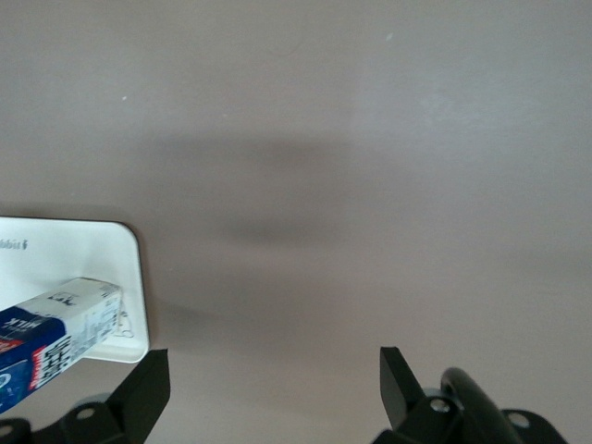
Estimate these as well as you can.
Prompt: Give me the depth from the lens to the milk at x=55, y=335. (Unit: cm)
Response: Estimated at 40.5 centimeters.

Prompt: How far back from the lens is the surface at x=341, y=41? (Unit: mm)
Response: Roughly 385 millimeters from the viewpoint.

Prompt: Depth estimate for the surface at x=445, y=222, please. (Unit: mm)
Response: Roughly 413 millimeters from the viewpoint.

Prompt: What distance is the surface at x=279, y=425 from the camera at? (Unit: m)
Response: 0.534 meters, roughly.

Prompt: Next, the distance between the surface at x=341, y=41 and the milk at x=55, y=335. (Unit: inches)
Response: Around 18.1 inches, point to point.

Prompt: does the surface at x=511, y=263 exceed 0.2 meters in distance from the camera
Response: Yes

